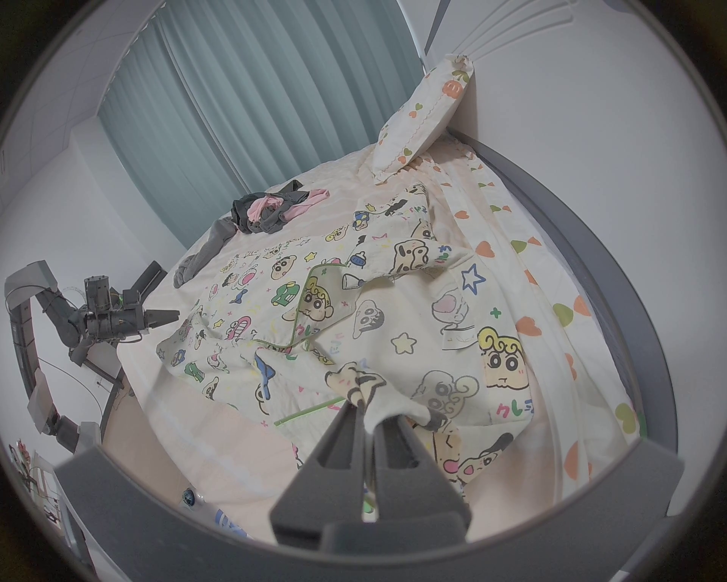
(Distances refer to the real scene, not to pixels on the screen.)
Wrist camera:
* **dist the point at <477, 449> to the point at <269, 124>:** 74 in
* **distance from camera to the point at <293, 118>:** 43 in
* **depth reading for the point at <499, 146>:** 12 in
* **depth at the point at <432, 332>:** 6 in
* **the point at <376, 258> vs the point at <269, 124> farther:** the point at <269, 124>
* **the point at <477, 449> camera depth:** 3 in
* **range to the point at <500, 276>:** 7 in
